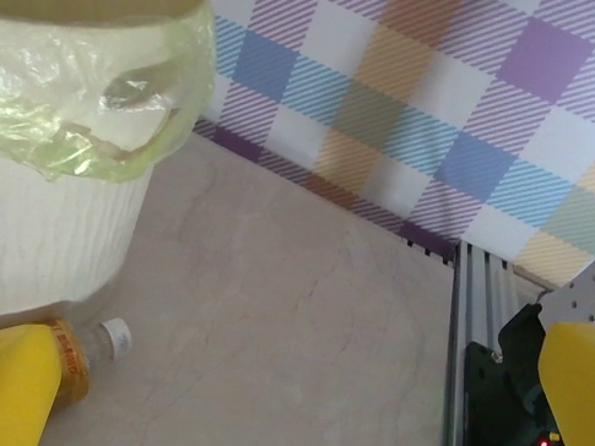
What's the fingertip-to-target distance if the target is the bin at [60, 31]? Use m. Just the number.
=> 0.203
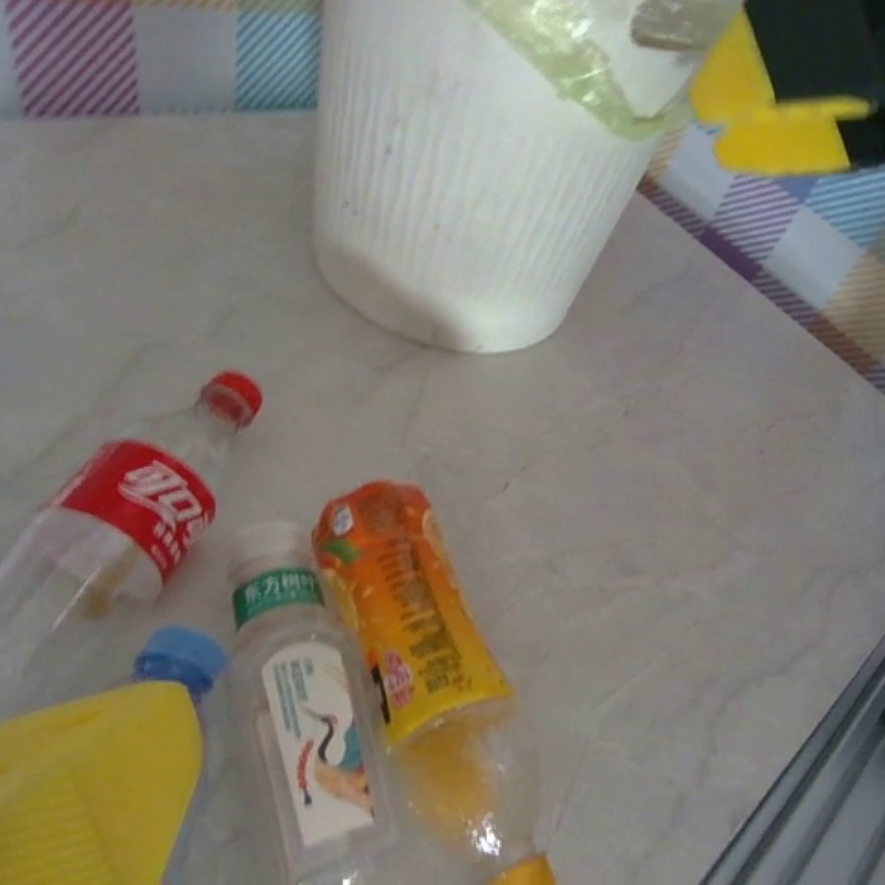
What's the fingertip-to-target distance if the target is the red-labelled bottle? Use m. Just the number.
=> 0.287
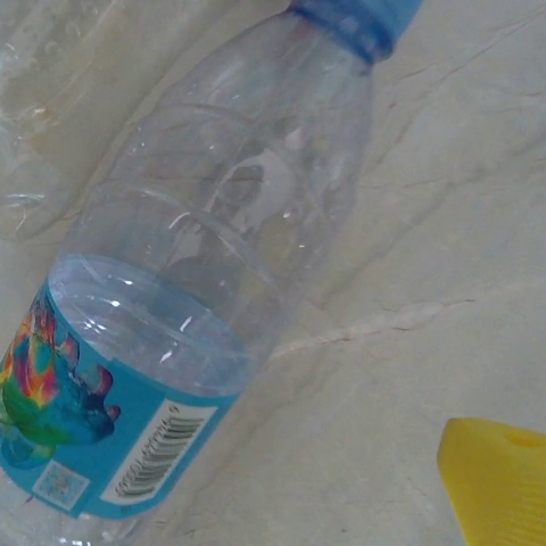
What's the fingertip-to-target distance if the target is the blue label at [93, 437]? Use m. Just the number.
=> 0.038
